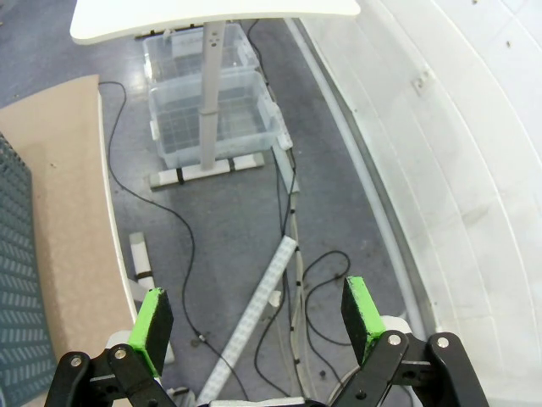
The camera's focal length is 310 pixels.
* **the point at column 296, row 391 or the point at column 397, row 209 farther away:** The point at column 397, row 209.
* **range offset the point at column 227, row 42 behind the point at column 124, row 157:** 0.24 m.
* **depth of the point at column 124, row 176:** 1.24 m.
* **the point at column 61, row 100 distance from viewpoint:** 0.35 m.
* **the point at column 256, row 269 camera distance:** 1.22 m.
